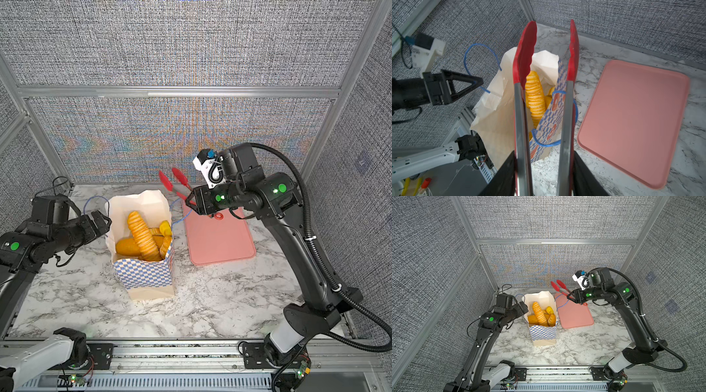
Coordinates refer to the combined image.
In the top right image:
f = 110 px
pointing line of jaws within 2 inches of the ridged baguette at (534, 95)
No.
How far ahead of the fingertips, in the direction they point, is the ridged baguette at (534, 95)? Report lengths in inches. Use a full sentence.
Along the gripper's pointing direction, the ridged baguette at (534, 95) lies ahead of the fingertips by 10.1 inches.
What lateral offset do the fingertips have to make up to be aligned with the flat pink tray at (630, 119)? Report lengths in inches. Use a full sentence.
The horizontal offset in the image from the tool tip to the flat pink tray at (630, 119) is 12.5 inches to the right.
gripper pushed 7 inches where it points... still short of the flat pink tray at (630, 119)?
Yes.
